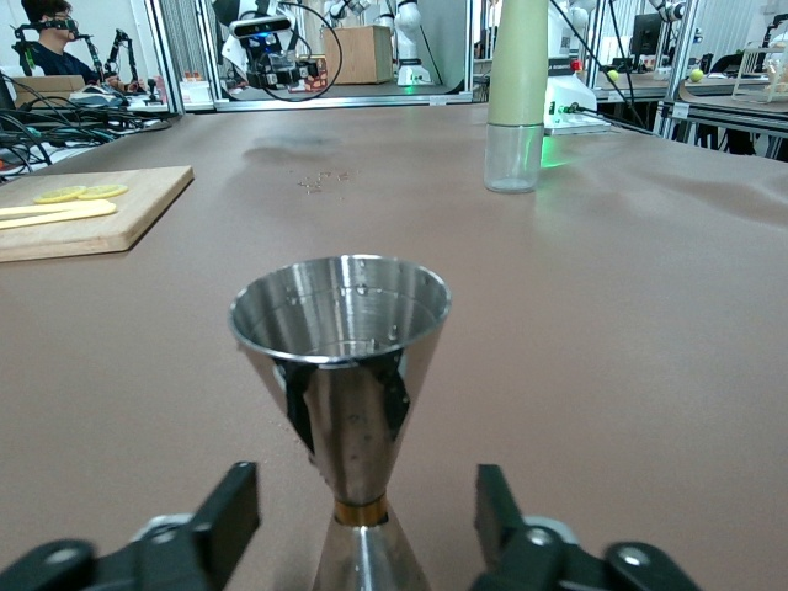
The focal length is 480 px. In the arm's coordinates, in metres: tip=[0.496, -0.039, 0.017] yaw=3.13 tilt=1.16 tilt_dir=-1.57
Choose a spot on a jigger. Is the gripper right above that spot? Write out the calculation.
Jigger: at (337, 333)
Where the gripper would land: (368, 481)
Gap right in the picture ≈ -0.002 m
Gap up in the picture ≈ -0.010 m (as if seen from straight overhead; perspective puts the point's pixel above the landing spot)
Picture right, in the arm's axes = (cos(yaw), sin(yaw)) = (cos(3.13), sin(3.13)) = (-1.000, 0.012)
Picture up, in the arm's axes = (-sin(yaw), cos(yaw)) = (-0.012, -1.000)
Move = gap right * picture right + gap up * picture up = -0.002 * (-1.000, 0.012) + (-0.010) * (-0.012, -1.000) = (0.002, 0.010) m
New position = tip + move = (0.496, -0.039) + (0.002, 0.010) = (0.498, -0.029) m
Length of the move = sqrt(0.002^2 + 0.010^2) = 0.010 m
Lined up (within 0.02 m)? 0.010 < 0.02, so yes
